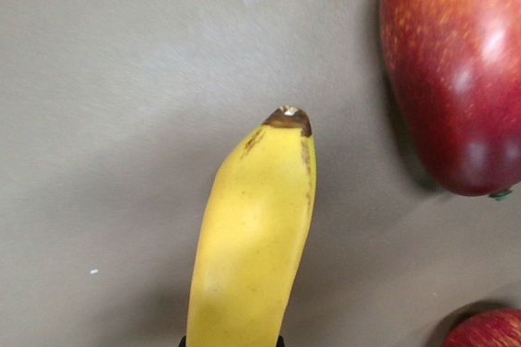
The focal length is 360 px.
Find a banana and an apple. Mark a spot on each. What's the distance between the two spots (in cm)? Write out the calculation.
Banana: at (257, 216), depth ~ 11.1 cm
Apple: at (464, 59), depth ~ 12.1 cm
Gap across the image ~ 9.0 cm
Depth gap = 12.1 - 11.1 = 1.0 cm
Total distance = sqrt(gap across the image**2 + depth gap**2) = sqrt(9.0**2 + 1.0**2) = 9.1 cm
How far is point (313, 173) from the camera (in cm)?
11.4
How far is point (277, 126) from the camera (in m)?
0.112
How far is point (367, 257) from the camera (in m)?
0.192
